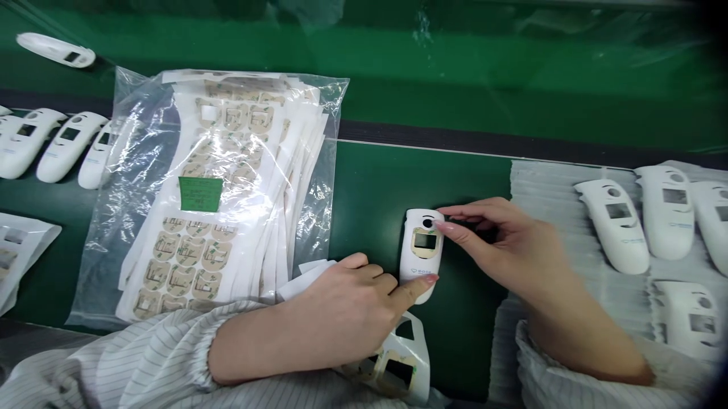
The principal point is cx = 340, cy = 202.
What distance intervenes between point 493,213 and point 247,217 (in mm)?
247

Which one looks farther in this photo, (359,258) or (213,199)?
(213,199)

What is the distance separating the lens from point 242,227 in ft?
0.635

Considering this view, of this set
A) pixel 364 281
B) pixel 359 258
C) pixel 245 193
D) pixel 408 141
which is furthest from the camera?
pixel 408 141

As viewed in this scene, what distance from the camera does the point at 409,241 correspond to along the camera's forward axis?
0.198 metres

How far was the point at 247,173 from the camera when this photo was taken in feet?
0.663

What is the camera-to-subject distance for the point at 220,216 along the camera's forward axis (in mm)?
196

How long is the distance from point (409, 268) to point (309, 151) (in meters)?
0.213

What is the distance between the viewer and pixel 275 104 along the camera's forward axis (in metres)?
0.206

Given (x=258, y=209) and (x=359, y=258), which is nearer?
(x=359, y=258)

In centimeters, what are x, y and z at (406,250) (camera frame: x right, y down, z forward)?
(7.4, 7.1, 19.8)

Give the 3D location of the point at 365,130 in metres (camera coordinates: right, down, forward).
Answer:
(0.033, -0.119, 0.224)

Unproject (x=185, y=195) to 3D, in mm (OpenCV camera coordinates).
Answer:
(-173, -10, 199)

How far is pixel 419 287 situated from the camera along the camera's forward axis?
0.555 ft

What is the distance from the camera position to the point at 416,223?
0.198 meters

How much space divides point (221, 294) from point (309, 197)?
16.7 cm

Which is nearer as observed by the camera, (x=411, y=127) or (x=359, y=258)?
(x=359, y=258)

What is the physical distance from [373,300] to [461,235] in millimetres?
111

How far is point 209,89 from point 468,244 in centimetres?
35.1

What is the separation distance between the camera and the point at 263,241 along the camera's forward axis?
0.198 m

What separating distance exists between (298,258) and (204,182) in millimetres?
156

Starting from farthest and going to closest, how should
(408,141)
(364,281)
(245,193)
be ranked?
(408,141)
(245,193)
(364,281)

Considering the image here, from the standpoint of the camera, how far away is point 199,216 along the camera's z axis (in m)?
0.199
